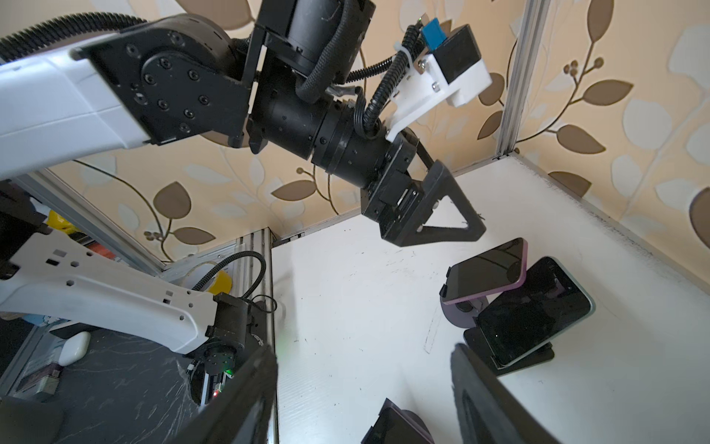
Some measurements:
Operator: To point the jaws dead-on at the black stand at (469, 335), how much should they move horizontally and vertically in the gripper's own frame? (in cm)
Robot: right: 17.7 / down: 25.8
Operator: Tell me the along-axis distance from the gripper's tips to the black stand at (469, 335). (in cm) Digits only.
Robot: 22.5
